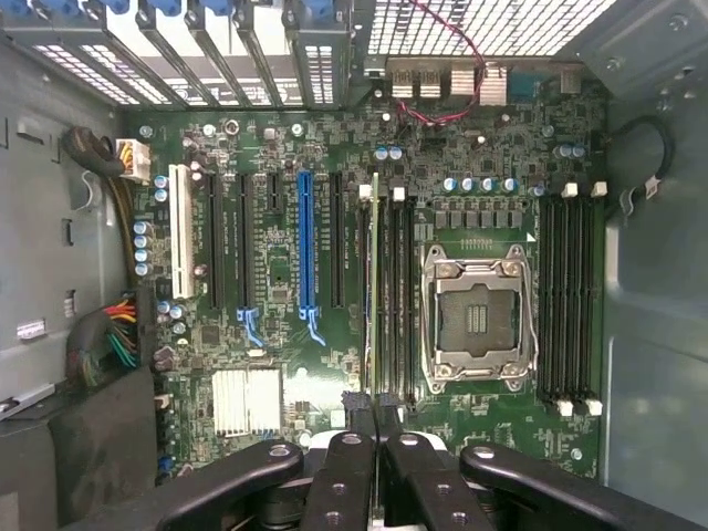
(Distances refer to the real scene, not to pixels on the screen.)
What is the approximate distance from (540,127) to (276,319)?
0.733 ft

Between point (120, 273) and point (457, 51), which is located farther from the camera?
point (120, 273)

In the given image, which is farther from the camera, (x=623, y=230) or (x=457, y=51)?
(x=623, y=230)

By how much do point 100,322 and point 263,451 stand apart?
7.16 inches

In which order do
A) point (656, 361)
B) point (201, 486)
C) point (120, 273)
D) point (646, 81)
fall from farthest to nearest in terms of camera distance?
point (120, 273) → point (656, 361) → point (646, 81) → point (201, 486)

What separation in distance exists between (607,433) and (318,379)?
0.207 metres

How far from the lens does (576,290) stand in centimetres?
29.9

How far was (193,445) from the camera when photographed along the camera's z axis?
30.0cm

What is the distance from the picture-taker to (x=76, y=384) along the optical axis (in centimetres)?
22.6

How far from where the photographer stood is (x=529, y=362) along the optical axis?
11.90 inches

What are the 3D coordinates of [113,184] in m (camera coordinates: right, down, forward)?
(-0.150, -0.054, 0.271)

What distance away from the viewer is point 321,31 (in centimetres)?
18.3

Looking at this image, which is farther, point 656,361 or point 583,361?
point 583,361

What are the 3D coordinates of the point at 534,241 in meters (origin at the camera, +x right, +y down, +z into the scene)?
(0.126, -0.020, 0.300)

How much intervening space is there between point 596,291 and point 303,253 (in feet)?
0.671

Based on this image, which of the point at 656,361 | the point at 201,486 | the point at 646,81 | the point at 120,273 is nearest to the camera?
the point at 201,486

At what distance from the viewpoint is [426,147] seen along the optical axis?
0.959 feet

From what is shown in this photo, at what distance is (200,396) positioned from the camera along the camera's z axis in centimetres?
29.8

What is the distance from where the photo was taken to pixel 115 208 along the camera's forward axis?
28.1cm

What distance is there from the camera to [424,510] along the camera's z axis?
0.076m

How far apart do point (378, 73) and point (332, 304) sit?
0.489ft

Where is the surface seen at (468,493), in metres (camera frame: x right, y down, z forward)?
(0.022, 0.042, 0.081)

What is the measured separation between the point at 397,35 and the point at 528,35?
0.070 meters
